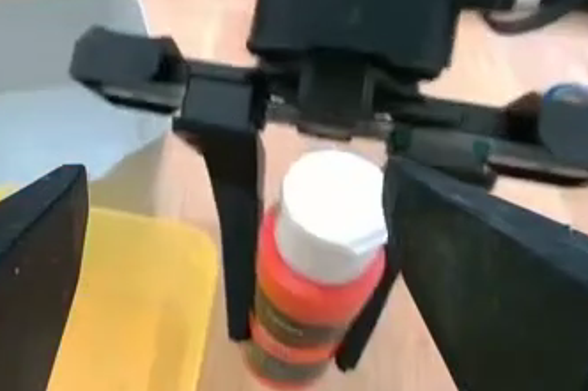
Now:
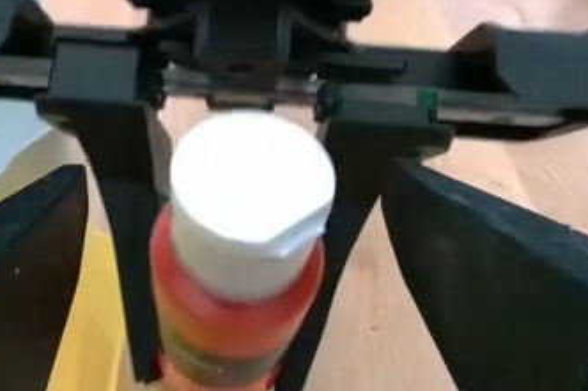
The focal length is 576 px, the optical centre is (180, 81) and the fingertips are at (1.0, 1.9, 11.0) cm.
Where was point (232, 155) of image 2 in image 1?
[330, 179]
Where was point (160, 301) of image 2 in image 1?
[259, 278]
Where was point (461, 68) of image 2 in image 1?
[511, 124]
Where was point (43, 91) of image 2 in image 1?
[174, 110]
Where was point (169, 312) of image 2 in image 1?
[266, 287]
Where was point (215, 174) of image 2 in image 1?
[315, 194]
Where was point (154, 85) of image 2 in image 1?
[259, 112]
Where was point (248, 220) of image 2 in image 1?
[334, 226]
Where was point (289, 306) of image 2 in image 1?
[357, 292]
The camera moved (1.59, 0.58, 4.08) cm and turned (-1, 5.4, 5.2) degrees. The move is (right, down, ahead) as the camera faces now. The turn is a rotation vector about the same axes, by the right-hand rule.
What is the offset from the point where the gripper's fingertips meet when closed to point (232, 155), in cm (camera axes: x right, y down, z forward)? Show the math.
Match in image 1: (330, 179)
Lens distortion: small
With the camera's turn undone = (330, 179) rotated by (1, -5.4, -5.2) degrees = (281, 156)
Disparity in x = 281 - 232 = 49 px
Pixels from centre = 281 - 180 = 101 px
Depth = (focal length · move right - pixels from centre · move ahead) / disparity = (576 · 1.59 - 101 · 4.08) / 49 = (915.84 - 412.08) / 49 = 503.76 / 49 = 10.3 cm
Right of the camera = (x - centre x) · depth / focal length = (232 - 180) · 10.3 / 576 = 0.9 cm
Down from the camera = (y - centre y) · depth / focal length = (155 - 81) · 10.3 / 576 = 1.3 cm
From the fingertips = (right, down, depth) - fingertips = (0.9, 1.3, 10.3) - (1.0, 1.9, 11.0) = (-0.1, -0.6, -0.7) cm
Would closing now pinch that exact spot? yes
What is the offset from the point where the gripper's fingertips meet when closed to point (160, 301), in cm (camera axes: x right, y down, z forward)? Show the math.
Match in image 1: (259, 278)
Lens distortion: small
With the camera's turn undone = (259, 278) rotated by (1, -5.4, -5.2) degrees = (221, 260)
Disparity in x = 221 - 160 = 61 px
Pixels from centre = 221 - 180 = 41 px
Depth = (focal length · move right - pixels from centre · move ahead) / disparity = (576 · 1.59 - 41 · 4.08) / 61 = (915.84 - 167.28) / 61 = 748.56 / 61 = 12.3 cm
Right of the camera = (x - centre x) · depth / focal length = (160 - 180) · 12.3 / 576 = -0.4 cm
Down from the camera = (y - centre y) · depth / focal length = (301 - 81) · 12.3 / 576 = 4.7 cm
From the fingertips = (right, down, depth) - fingertips = (-0.4, 4.7, 12.3) - (1.0, 1.9, 11.0) = (-1.4, 2.8, 1.3) cm
Would closing now pinch that exact spot? no
